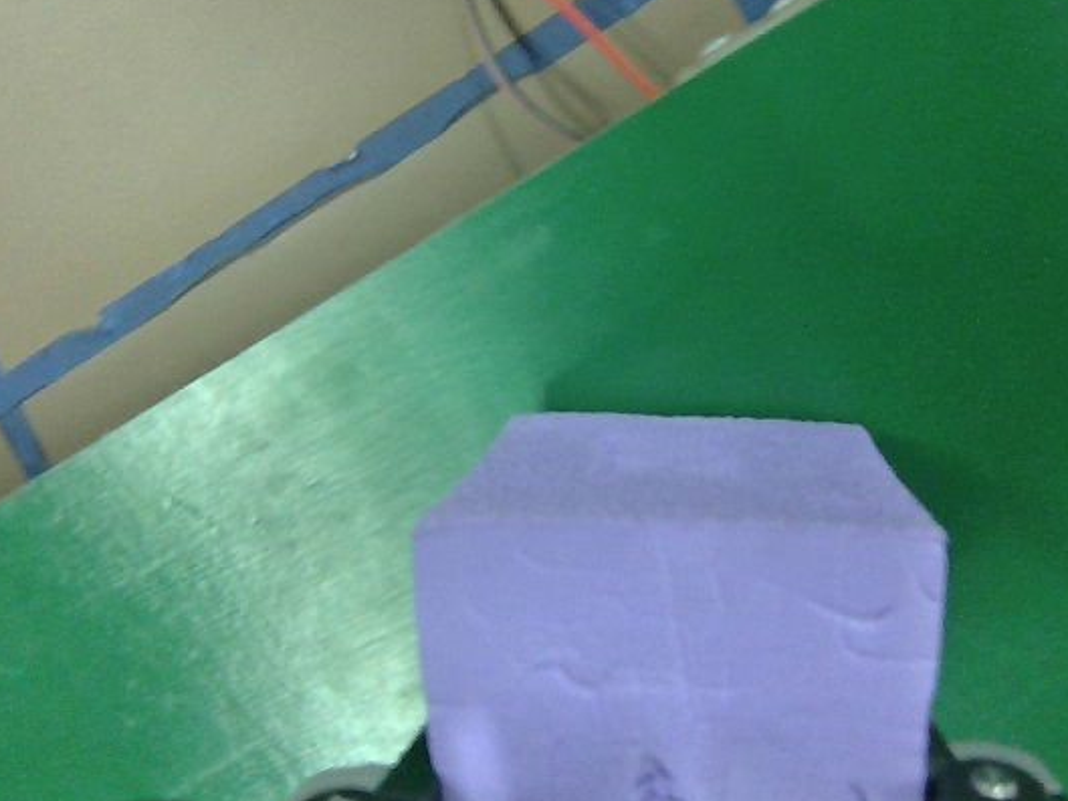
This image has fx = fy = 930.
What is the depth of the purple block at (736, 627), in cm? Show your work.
Real span ≈ 6.4 cm
Opposite edges: (418, 627), (939, 627)
Span in pixels = 939 - 418 = 521 px
Depth = focal length · real span / span in pixels = 930 · 6.4 / 521 = 11.4 cm
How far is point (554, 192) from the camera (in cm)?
16.6
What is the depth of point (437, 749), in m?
0.12
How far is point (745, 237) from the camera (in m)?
0.16
